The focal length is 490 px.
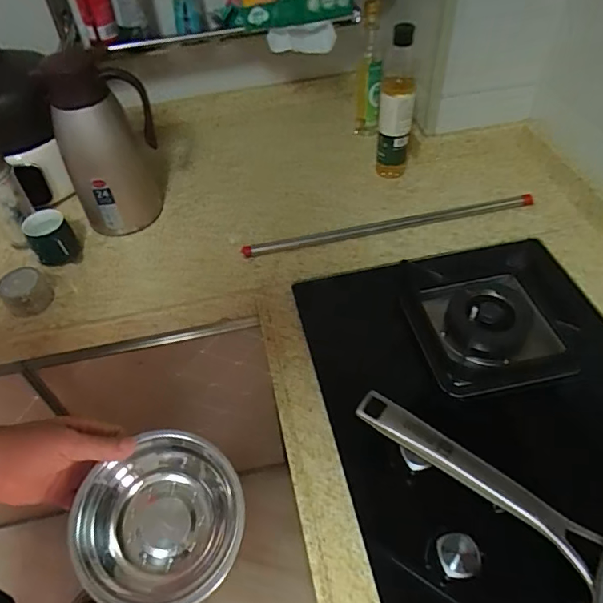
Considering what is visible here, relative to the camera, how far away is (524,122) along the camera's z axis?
988 mm

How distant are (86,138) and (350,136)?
1.848 feet

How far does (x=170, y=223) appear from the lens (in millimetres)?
913

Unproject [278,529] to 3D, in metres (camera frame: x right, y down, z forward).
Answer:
(-0.062, 0.598, 1.284)

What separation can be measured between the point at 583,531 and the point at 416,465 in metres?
0.19

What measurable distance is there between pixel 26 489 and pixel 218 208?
0.64m

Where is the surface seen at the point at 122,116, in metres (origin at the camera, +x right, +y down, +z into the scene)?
(-0.295, -0.303, 0.790)

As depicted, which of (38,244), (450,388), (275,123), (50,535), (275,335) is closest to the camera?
(450,388)

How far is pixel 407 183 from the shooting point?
948 mm

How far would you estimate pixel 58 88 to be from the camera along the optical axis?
0.77m

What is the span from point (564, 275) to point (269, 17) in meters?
0.67

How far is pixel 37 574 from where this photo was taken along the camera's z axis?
1235 mm

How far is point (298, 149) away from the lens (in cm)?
107.0

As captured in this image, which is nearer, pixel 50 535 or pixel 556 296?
pixel 556 296

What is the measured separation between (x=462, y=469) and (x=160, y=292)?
554 millimetres

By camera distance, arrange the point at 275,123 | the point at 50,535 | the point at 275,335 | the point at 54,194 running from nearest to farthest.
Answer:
the point at 275,335
the point at 54,194
the point at 275,123
the point at 50,535

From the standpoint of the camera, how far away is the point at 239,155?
1088 millimetres

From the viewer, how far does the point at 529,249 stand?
0.78 meters

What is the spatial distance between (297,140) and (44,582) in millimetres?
1266

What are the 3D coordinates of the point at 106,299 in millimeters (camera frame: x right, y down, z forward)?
(-322, -4, 793)

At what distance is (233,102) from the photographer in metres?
1.18

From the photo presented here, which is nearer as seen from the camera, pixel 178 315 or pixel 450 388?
pixel 450 388

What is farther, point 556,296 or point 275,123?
point 275,123
